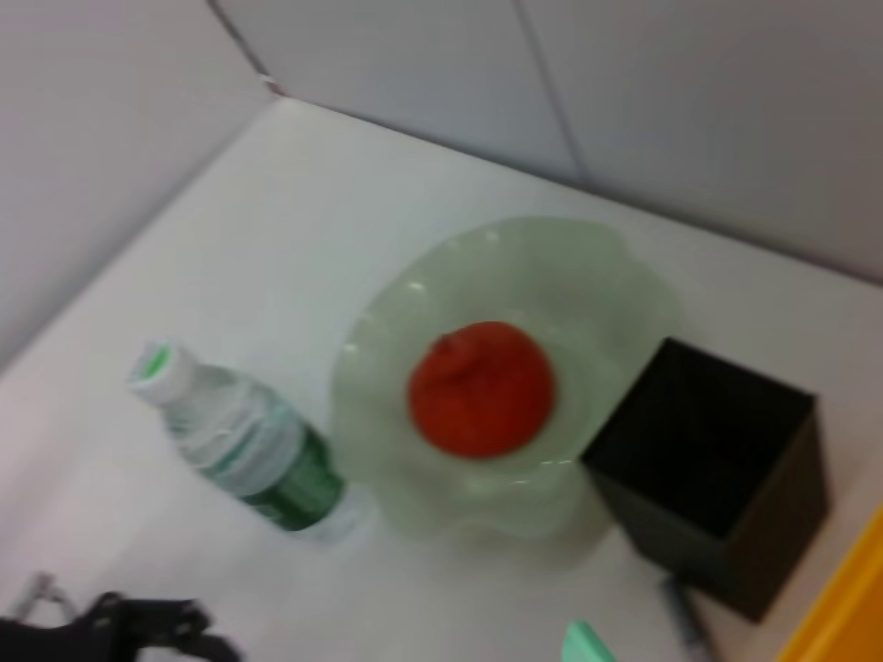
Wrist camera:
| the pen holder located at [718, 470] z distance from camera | 17.5 in |
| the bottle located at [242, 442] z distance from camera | 17.6 in |
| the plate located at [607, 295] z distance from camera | 19.9 in |
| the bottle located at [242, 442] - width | 2.4 in |
